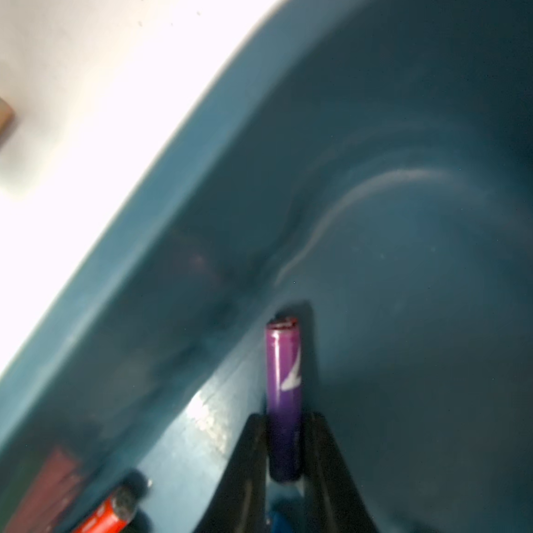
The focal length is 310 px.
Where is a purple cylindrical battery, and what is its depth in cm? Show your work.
Position in the image: (283, 333)
Opposite edges: (283, 318), (285, 481)
Span in the image = sqrt((285 - 283)^2 + (481 - 318)^2) = 163 px
Physical span: about 4.4 cm
Distance from the camera = focal length * physical span / span in the image = 310 * 4.4 / 163 = 8.4 cm
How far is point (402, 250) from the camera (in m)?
0.090
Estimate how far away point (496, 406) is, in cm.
8.9
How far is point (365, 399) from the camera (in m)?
0.093
